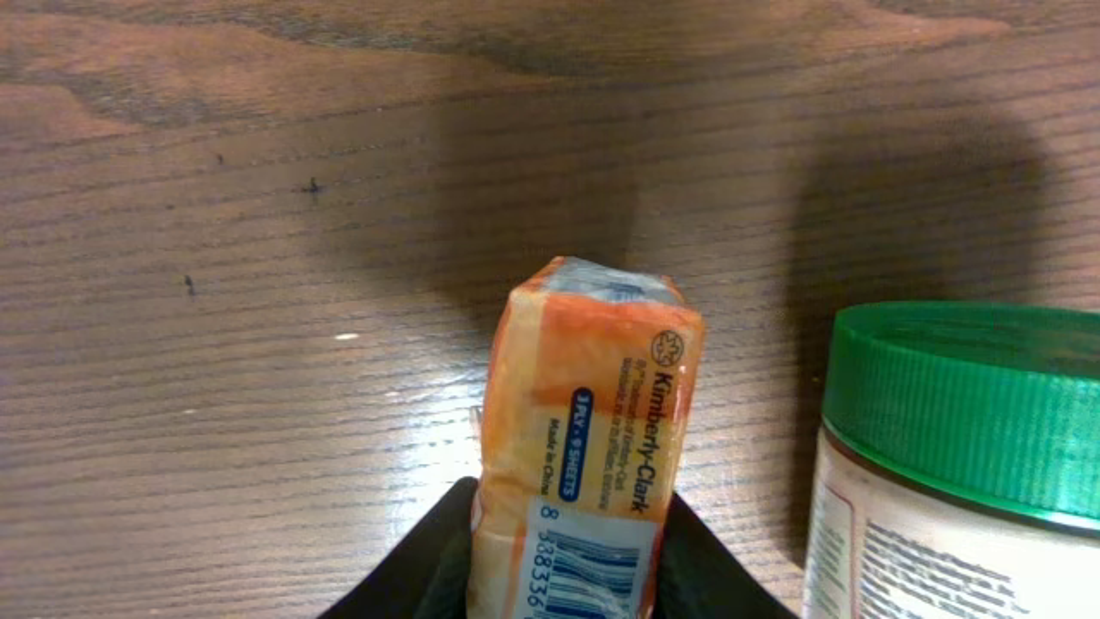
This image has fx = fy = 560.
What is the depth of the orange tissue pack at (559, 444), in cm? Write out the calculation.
Physical size ~ 2.6 cm
Opposite edges: (482, 430), (676, 467)
Size in the image = sqrt((676 - 482)**2 + (467 - 430)**2) = 197 px
Distance from the camera = focal length * physical size / size in the image = 560 * 2.6 / 197 = 7.4 cm
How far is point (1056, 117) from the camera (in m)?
0.129
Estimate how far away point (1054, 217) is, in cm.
13.3
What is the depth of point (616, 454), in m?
0.072
